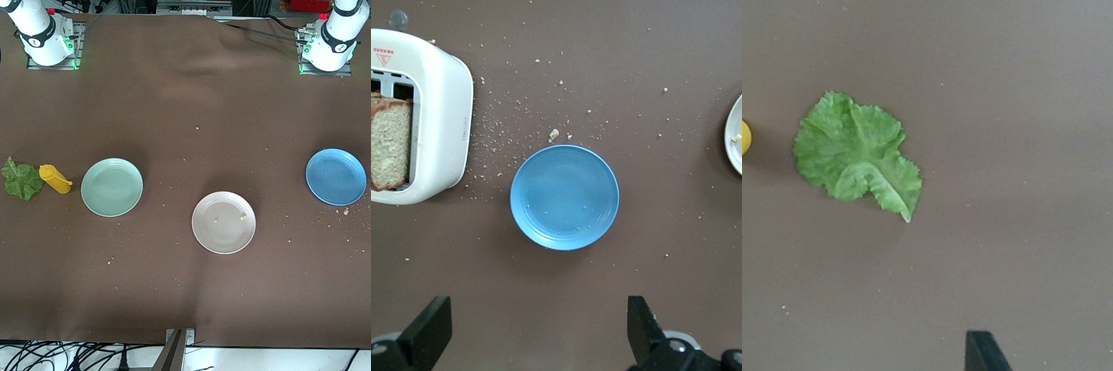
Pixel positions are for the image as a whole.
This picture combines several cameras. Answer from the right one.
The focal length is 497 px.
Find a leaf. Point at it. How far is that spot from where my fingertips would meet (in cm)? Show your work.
Where the fingertips would meet: at (825, 342), depth ≈ 16.4 cm
Leaf: at (858, 154), depth ≈ 55.5 cm
Forward = object depth - fingertip depth = 55.5 - 16.4 = 39.1 cm
Right of the fingertips ≈ 1.2 cm
Down from the fingertips ≈ -6.9 cm
Straight-line distance = √(forward² + right² + down²) = √(39.1² + 1.2² + (-6.9)²) = 39.7 cm
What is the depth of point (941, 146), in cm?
56.1
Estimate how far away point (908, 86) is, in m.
0.54
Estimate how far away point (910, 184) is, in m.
0.57
